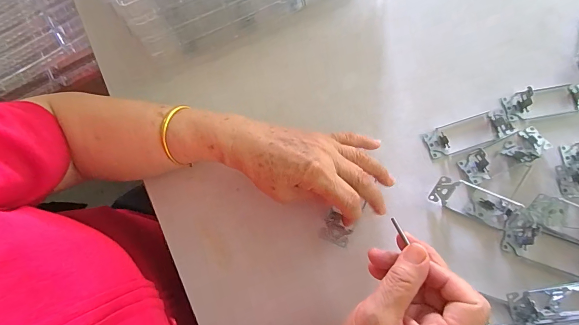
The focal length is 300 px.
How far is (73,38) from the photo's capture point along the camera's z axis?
0.69 meters

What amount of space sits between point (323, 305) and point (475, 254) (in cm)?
17.7

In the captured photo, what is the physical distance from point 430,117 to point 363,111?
0.273 ft

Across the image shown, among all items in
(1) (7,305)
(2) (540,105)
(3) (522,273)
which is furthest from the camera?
(2) (540,105)

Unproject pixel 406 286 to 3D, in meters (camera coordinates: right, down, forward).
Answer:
(0.088, 0.093, 0.228)

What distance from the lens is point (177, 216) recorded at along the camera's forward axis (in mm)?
364

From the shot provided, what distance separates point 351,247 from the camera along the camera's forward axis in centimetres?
32.6

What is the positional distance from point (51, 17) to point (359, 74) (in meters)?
0.74

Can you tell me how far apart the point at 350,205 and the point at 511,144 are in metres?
0.23

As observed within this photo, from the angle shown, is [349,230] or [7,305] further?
[349,230]

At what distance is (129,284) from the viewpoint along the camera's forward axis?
24.9cm

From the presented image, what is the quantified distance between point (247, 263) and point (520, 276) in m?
0.30

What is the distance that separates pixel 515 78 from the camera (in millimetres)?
388

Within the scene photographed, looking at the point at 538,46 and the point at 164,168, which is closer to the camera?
the point at 164,168

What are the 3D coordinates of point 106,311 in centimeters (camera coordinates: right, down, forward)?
(-13.4, 10.9, 22.3)

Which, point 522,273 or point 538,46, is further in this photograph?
point 538,46

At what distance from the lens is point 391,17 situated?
422 millimetres

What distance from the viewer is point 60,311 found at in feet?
0.67

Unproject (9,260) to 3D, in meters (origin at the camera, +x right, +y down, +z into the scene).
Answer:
(-0.183, 0.064, 0.198)

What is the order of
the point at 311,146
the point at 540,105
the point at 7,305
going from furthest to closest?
the point at 540,105, the point at 311,146, the point at 7,305

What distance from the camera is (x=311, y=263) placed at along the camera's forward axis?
0.33m

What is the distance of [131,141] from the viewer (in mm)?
318

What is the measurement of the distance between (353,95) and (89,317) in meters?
0.34
